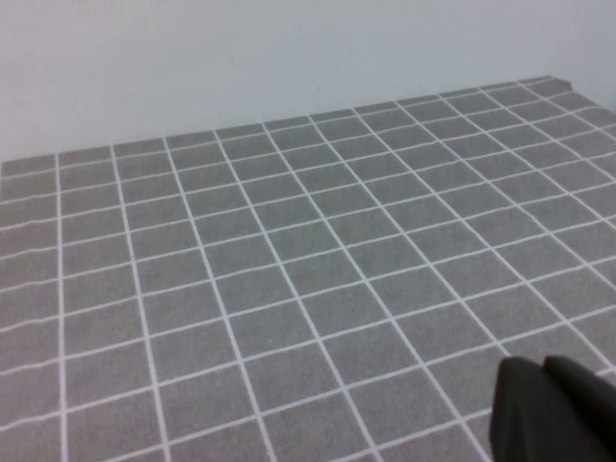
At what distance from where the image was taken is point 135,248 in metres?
0.346

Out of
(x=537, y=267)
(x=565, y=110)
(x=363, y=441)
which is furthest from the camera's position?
(x=565, y=110)

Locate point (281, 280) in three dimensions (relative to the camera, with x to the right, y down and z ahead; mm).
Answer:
(-14, 21, 326)

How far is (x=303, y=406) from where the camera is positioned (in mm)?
264

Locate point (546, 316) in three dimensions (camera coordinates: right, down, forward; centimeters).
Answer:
(12.6, 3.8, 30.8)

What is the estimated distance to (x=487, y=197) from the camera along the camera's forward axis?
387 mm

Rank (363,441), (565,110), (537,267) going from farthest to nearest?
(565,110)
(537,267)
(363,441)

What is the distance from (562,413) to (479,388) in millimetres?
190

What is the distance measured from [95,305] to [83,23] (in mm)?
184

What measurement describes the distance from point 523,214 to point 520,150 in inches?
3.17

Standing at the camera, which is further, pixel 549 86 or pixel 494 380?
pixel 549 86

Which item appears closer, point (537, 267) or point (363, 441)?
point (363, 441)

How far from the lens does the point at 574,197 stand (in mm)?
392

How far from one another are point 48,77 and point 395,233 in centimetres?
24.7

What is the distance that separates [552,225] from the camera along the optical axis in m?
0.368

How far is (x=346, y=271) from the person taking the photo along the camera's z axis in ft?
1.087

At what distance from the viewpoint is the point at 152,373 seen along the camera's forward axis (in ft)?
0.910

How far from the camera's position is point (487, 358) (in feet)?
0.942

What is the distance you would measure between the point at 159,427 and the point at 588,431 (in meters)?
0.204

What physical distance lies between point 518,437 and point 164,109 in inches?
14.97

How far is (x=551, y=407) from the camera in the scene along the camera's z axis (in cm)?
9.4

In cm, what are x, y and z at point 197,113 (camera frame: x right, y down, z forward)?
(-8.0, -9.7, 43.6)

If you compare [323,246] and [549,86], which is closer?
[323,246]
